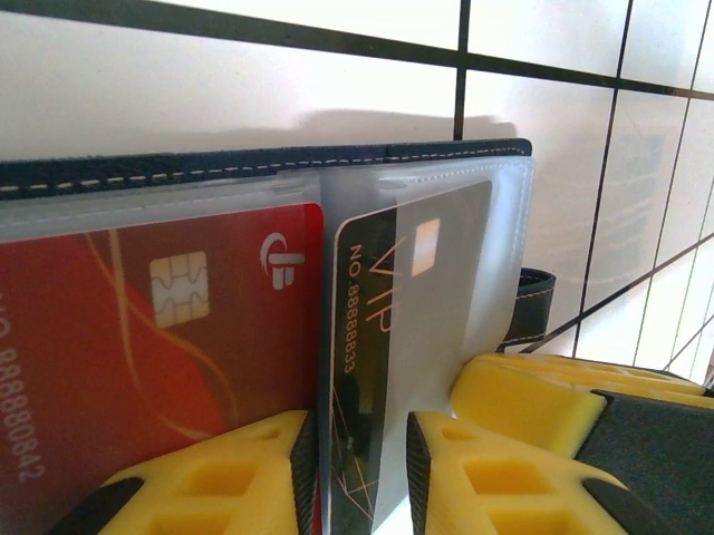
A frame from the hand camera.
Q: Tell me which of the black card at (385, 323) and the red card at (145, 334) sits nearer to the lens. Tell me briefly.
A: Pretty sure it's the red card.
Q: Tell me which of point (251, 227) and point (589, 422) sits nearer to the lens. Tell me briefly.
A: Pretty sure it's point (251, 227).
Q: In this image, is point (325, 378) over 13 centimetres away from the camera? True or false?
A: false
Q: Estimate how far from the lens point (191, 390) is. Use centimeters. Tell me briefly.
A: Roughly 6.9 centimetres from the viewpoint.
